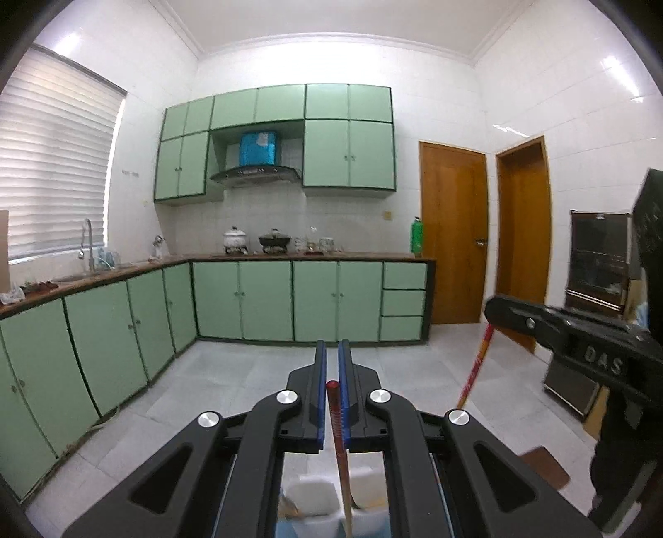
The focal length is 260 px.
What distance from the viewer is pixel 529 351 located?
1.718 meters

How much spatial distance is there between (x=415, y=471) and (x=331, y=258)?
6.319 feet

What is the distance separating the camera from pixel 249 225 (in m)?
2.419

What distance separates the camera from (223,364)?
5.629 ft

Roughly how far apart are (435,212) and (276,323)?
1.858 meters

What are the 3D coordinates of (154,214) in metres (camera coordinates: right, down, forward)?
(-1.743, -0.661, 2.017)

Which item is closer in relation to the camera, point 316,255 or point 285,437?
point 285,437

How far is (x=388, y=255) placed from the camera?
2.081 m

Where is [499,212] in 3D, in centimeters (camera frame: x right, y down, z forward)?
(179.3, -71.8, 218.1)

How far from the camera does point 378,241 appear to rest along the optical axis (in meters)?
2.428

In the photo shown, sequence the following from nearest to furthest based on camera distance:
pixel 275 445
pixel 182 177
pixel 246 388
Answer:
pixel 275 445 < pixel 246 388 < pixel 182 177

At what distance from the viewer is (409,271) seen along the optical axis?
77.35 inches

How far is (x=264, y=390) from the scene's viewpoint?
144.5 cm

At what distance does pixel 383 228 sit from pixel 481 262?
1179 millimetres

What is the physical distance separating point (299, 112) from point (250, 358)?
2.073 meters

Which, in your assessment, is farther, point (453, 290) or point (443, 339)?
point (453, 290)

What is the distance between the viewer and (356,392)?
0.280ft
